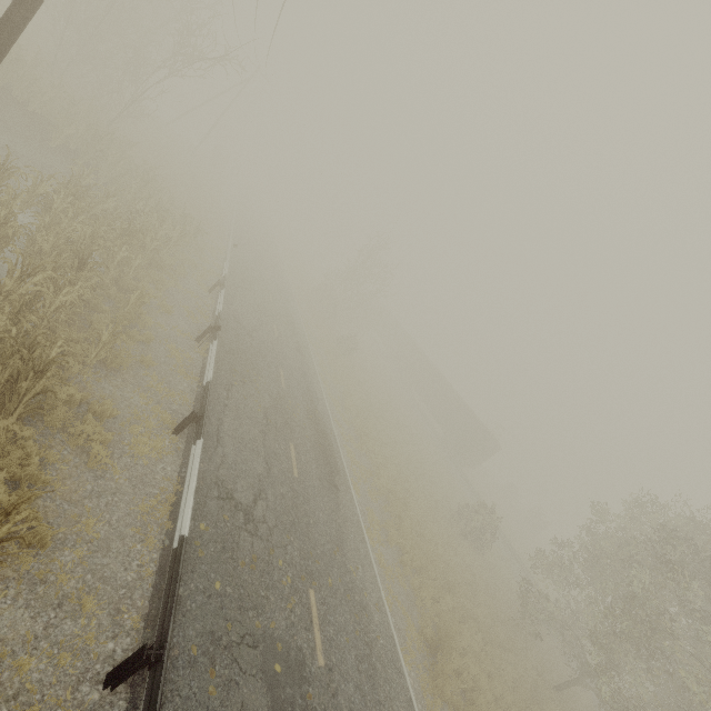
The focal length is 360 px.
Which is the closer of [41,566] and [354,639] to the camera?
[41,566]

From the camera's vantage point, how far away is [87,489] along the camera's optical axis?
6426 millimetres

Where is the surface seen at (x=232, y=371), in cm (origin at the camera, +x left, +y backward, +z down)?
(460, -1332, 60)

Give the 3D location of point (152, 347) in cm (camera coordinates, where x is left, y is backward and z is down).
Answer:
(618, -1084, -25)

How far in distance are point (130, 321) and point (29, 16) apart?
21.5 feet

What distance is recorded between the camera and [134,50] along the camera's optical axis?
19.0 meters

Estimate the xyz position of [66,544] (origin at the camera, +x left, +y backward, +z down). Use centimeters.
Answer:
(455, -559, 298)

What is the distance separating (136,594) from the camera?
586 cm

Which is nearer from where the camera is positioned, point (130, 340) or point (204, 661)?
point (204, 661)

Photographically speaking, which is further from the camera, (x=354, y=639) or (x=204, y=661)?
(x=354, y=639)

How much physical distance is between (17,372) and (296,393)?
36.2 ft

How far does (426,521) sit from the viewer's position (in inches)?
735

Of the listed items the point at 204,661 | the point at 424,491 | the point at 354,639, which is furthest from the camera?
the point at 424,491

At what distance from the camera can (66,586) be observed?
17.2 ft

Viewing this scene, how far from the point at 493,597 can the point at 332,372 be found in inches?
638

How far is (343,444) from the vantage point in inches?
688

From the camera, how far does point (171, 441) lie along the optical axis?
878 cm

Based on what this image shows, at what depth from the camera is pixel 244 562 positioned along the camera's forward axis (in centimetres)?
774

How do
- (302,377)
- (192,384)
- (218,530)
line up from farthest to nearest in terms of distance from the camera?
1. (302,377)
2. (192,384)
3. (218,530)

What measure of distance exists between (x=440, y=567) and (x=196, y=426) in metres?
13.7

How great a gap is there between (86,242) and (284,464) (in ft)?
28.2

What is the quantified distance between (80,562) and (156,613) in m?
1.45
